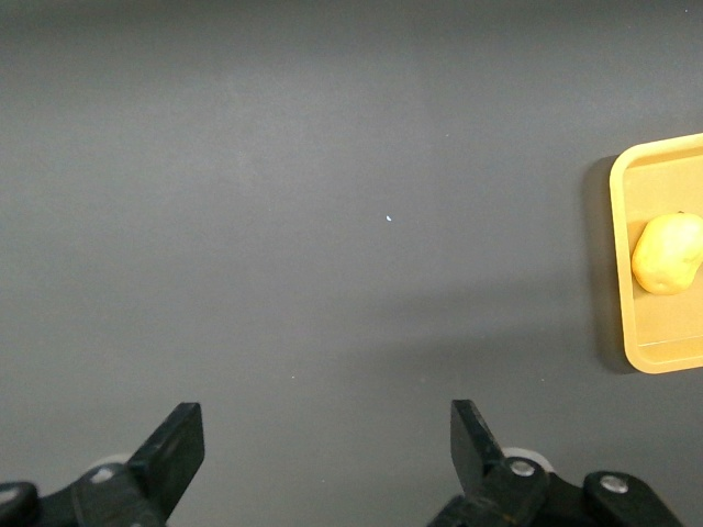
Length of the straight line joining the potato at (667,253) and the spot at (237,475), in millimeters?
Around 565 mm.
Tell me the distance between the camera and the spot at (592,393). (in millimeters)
That's 521 mm.
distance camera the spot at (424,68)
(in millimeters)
About 471 mm from the camera.
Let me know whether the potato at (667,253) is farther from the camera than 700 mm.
Nope.
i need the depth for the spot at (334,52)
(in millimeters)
That's 470 mm.
